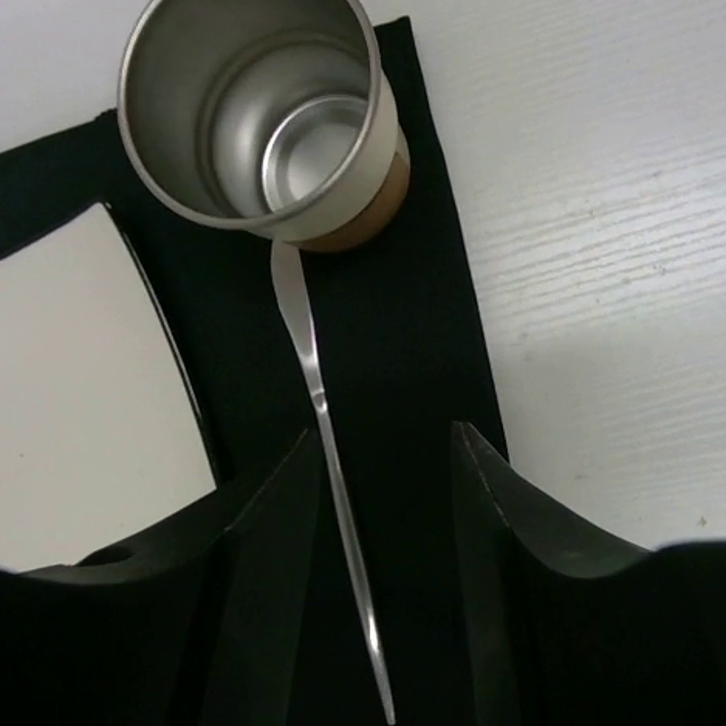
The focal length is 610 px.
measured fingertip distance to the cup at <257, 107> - 5.7 inches.
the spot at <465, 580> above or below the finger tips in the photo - Below.
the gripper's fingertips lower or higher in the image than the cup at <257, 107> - Lower.
